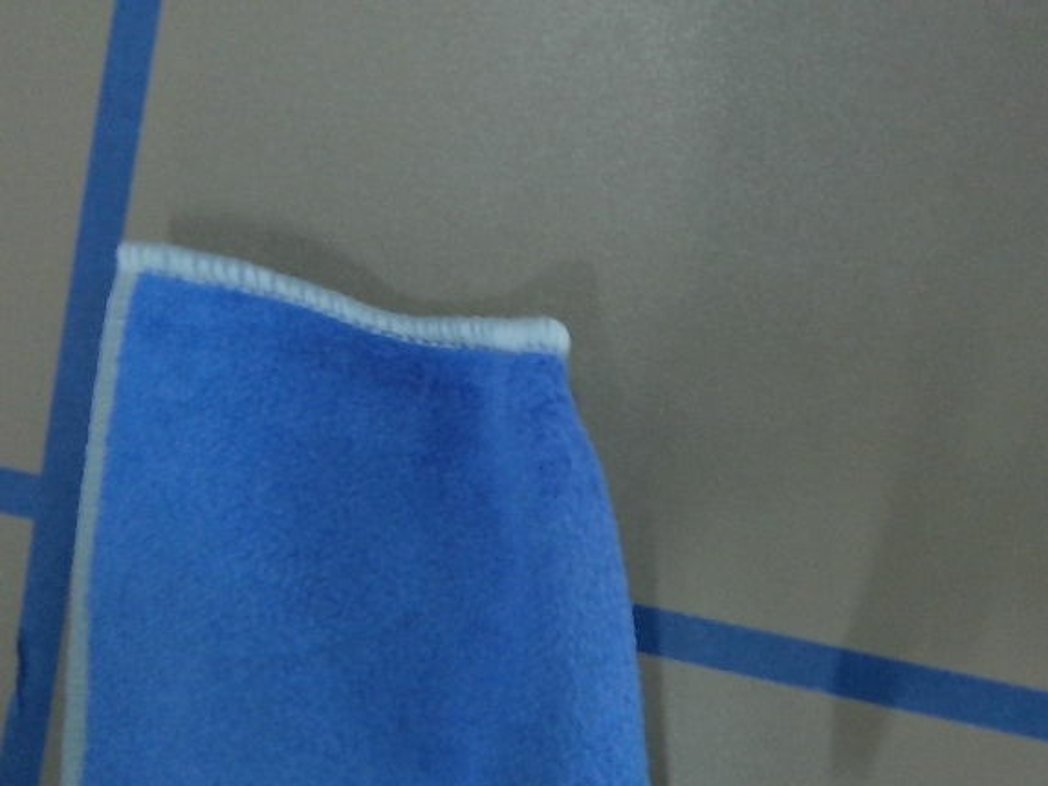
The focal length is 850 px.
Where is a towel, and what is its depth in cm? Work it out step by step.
Pixel: (352, 636)
Opposite edges: (76, 561), (620, 561)
Size in pixels = 620 - 76 = 544 px
True size ≈ 11.3 cm
Depth = focal length × true size / size in pixels = 850 × 11.3 / 544 = 17.7 cm
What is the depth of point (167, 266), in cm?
16.9
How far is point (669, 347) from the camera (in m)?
0.172
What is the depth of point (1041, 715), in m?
0.173
